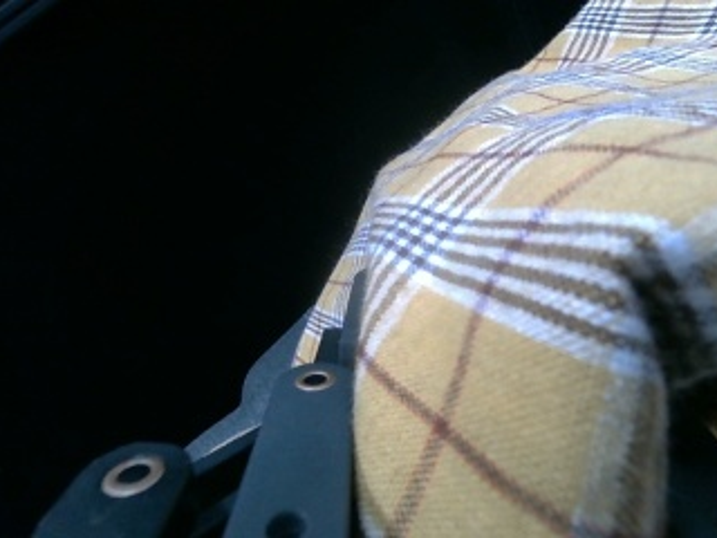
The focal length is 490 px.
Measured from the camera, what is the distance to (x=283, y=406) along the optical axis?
0.076 meters

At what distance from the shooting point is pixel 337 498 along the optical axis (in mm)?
60

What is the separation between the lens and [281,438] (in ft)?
0.231

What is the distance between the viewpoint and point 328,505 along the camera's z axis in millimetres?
60

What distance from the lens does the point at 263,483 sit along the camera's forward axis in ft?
0.208

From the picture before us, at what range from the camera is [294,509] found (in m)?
0.059

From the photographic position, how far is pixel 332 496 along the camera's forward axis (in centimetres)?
6.1

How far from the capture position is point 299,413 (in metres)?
0.074

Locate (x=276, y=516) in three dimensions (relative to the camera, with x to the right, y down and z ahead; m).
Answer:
(-0.010, 0.030, 0.059)

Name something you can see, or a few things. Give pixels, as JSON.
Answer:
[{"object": "cloth", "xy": [599, 279]}]
